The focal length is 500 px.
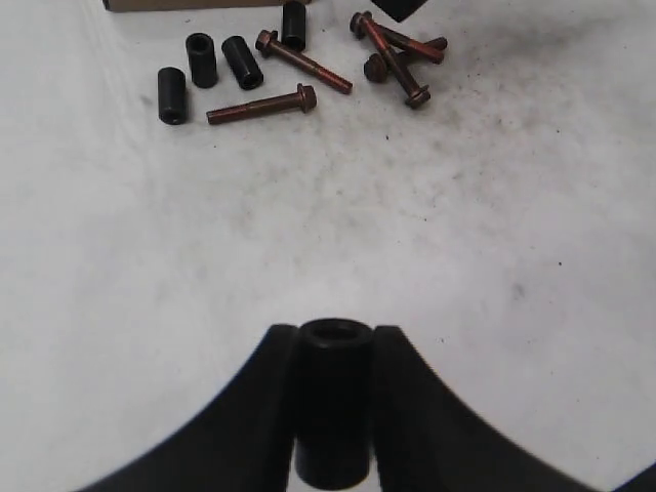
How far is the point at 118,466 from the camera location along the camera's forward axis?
0.825 ft

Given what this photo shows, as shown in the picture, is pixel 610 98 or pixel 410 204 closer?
pixel 410 204

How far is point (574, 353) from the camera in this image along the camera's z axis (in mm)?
310

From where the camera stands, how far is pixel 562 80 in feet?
1.299

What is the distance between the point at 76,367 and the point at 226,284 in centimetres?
8.7

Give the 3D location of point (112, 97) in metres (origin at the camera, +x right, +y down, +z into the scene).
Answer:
(-0.140, -0.082, 0.331)

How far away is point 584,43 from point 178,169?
33.6 centimetres

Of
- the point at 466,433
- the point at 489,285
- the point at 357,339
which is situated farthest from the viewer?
the point at 489,285

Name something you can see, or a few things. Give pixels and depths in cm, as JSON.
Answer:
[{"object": "white bench", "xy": [338, 227], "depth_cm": 32.0}, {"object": "held black sleeve", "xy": [333, 411], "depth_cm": 10.7}]

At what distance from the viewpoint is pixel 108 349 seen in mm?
272

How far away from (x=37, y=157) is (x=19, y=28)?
101mm

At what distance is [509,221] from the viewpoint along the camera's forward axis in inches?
13.36

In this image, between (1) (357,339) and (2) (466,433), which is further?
(1) (357,339)

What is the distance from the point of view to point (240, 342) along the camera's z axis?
0.283m

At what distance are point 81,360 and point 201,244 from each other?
0.087 metres

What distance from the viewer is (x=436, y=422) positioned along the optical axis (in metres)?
0.076

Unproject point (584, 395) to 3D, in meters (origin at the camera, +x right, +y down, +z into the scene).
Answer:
(0.150, 0.101, 0.300)

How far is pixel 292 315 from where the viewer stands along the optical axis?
294 millimetres
